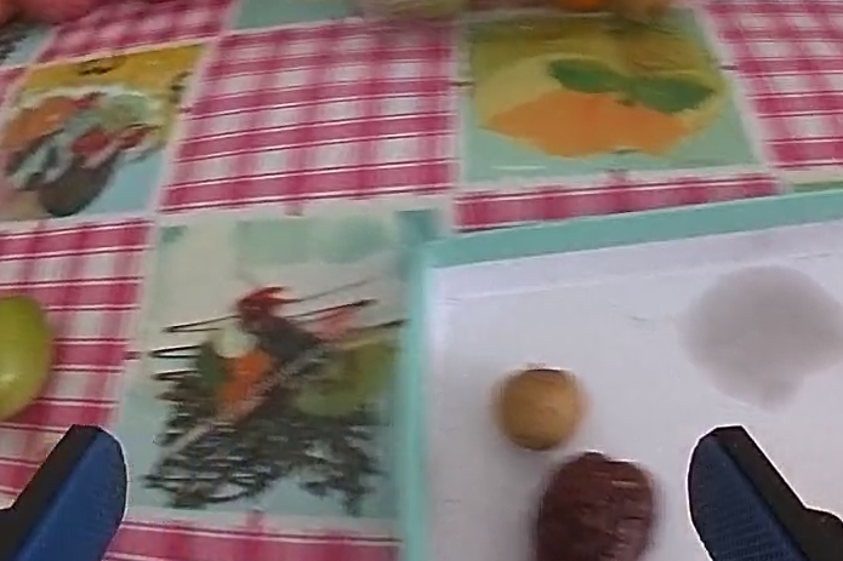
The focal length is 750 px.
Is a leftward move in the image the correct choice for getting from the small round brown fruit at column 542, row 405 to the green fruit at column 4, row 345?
Yes
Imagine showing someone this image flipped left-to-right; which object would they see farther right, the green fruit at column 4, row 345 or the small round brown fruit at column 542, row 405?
The green fruit
